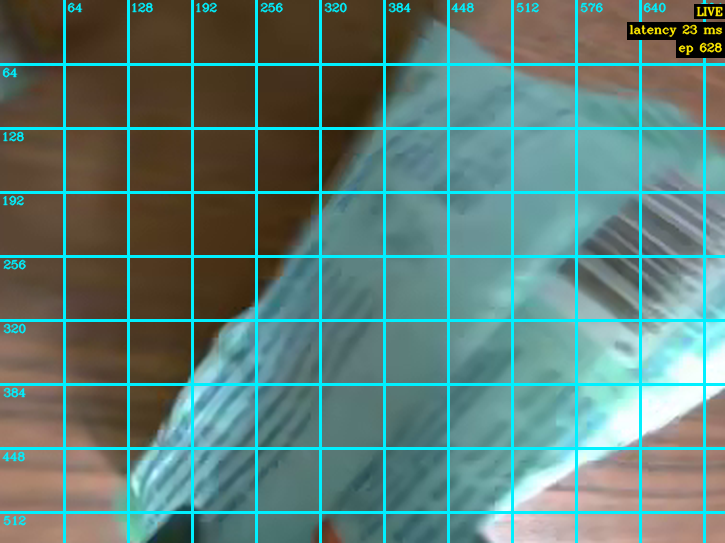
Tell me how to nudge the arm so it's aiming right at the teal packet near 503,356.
right 24 mm, up 36 mm
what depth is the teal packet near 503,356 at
around 73 mm
